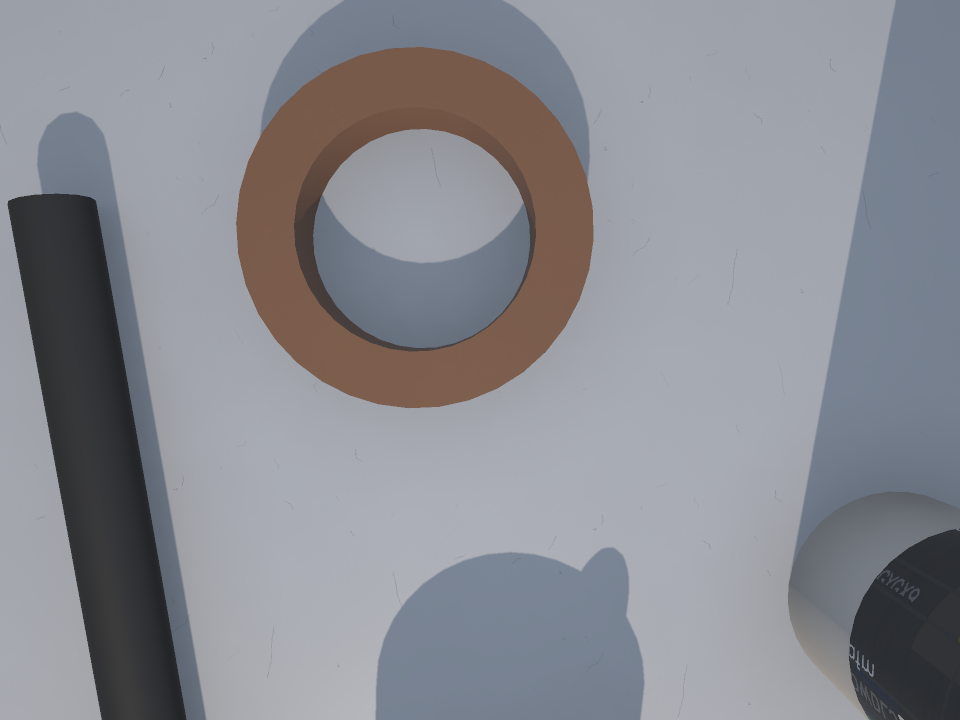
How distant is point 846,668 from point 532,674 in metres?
0.10

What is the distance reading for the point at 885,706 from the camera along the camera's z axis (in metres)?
0.18

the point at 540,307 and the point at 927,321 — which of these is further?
the point at 927,321

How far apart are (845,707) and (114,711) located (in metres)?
0.26

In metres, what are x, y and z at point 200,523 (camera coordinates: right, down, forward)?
(-0.101, 0.059, 0.238)

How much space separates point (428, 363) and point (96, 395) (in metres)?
0.11

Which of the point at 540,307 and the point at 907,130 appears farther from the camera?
the point at 907,130

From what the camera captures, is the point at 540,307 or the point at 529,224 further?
the point at 529,224

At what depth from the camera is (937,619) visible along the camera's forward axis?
17.2 cm

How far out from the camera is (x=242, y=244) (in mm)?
208

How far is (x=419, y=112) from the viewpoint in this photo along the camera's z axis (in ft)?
0.69

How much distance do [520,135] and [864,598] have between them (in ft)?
0.57

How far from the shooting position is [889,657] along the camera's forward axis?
0.18 meters

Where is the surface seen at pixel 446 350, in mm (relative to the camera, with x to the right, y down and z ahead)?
(-11, -3, 210)

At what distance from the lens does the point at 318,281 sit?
0.743 feet

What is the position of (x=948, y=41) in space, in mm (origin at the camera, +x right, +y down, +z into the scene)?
(161, -109, 228)

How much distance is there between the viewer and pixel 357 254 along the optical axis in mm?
232

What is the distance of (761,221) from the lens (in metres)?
0.23

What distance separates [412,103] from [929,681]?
0.696ft

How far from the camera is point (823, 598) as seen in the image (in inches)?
8.55

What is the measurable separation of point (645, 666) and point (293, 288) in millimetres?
183
